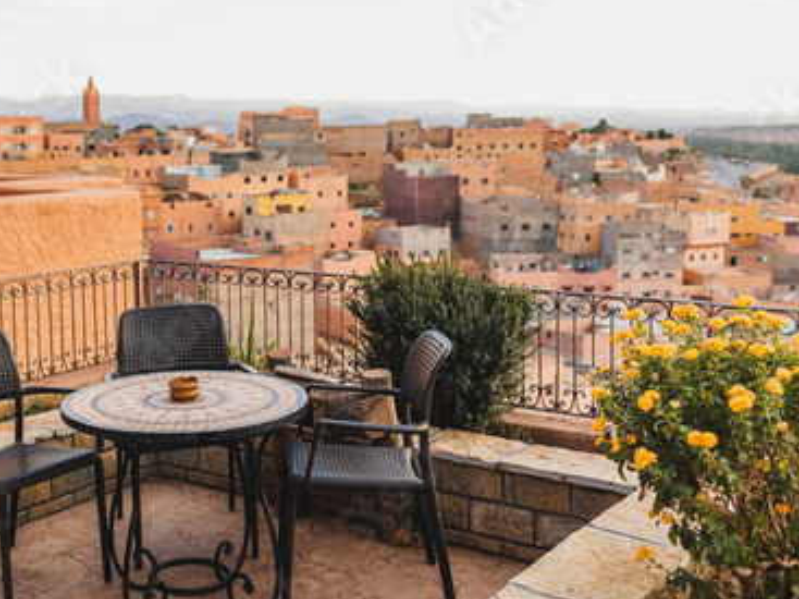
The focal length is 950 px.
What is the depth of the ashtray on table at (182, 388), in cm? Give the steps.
Opposite edges: (168, 388), (200, 388)
Actual span ≈ 11.6 cm
Span in the image = 200 - 168 = 32 px
Depth = focal length · actual span / span in the image = 950 · 11.6 / 32 = 344.4 cm
